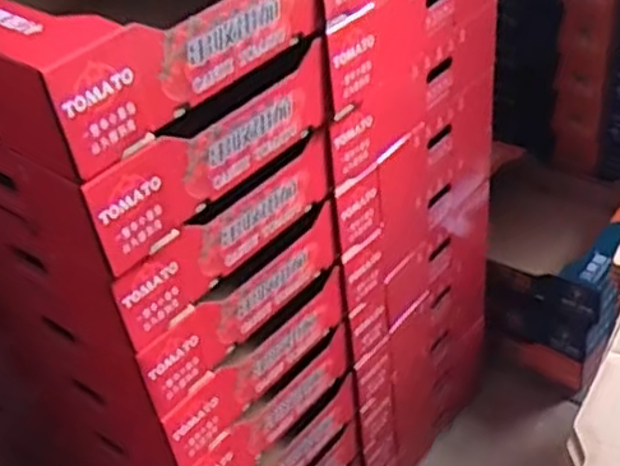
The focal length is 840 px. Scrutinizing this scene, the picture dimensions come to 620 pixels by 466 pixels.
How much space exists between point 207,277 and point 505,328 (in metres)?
0.862

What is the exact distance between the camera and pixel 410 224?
1179mm

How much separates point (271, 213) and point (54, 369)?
34.6 cm

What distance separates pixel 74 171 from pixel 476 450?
1.050 meters

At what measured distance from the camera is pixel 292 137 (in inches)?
35.49

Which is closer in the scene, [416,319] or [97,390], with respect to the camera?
[97,390]

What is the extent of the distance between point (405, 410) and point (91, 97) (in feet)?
2.892

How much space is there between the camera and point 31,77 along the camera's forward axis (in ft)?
2.141

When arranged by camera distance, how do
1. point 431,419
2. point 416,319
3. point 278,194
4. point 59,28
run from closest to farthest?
point 59,28 → point 278,194 → point 416,319 → point 431,419

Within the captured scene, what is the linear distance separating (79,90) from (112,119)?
0.131 ft

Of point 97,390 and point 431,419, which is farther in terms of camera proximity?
point 431,419

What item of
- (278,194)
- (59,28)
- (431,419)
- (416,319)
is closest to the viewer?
(59,28)

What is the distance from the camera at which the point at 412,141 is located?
111.3cm

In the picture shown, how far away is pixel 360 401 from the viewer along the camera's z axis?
1.246 meters

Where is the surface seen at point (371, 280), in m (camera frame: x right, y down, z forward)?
(0.085, 0.066, 1.142)

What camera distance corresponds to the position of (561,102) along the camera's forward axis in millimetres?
1748

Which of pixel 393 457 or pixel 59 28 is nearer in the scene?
pixel 59 28

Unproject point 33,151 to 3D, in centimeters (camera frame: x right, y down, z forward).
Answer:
(-23.6, -6.8, 74.4)

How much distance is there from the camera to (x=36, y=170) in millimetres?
766

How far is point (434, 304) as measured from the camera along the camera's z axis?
1.338 meters

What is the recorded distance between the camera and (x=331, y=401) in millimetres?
1179

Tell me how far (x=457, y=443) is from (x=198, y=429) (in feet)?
2.369

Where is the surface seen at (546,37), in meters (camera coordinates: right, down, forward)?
(0.480, -0.392, 1.726)
